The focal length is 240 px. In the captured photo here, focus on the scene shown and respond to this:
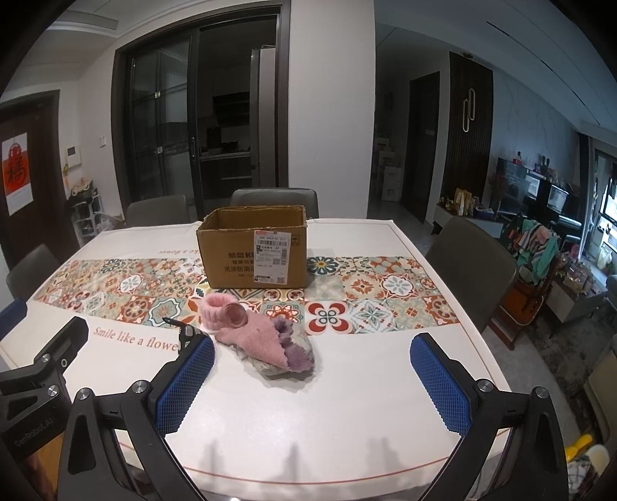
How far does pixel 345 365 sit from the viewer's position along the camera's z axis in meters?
0.36

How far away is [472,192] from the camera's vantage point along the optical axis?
2.35 m

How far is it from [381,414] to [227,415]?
22.2 centimetres

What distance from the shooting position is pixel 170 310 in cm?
46.0

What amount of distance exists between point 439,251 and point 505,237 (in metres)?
0.89

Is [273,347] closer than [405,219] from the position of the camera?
Yes

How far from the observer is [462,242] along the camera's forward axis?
597 millimetres

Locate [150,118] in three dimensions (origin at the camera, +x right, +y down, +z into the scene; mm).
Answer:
(-1332, -1218, 1343)

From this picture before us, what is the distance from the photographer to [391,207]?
347.6 centimetres

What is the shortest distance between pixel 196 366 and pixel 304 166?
1.65 meters

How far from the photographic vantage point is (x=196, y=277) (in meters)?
0.57

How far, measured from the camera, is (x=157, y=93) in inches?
48.57

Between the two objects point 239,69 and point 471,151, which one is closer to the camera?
point 471,151

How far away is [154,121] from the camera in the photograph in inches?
53.84

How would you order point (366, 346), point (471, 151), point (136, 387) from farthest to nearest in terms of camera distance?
point (471, 151)
point (366, 346)
point (136, 387)

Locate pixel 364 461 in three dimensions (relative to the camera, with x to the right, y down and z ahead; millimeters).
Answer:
(68, 253, 225)

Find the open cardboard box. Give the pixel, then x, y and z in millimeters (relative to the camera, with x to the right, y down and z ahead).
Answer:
(254,251), at (-118, -30, 479)

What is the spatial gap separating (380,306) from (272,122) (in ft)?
5.10
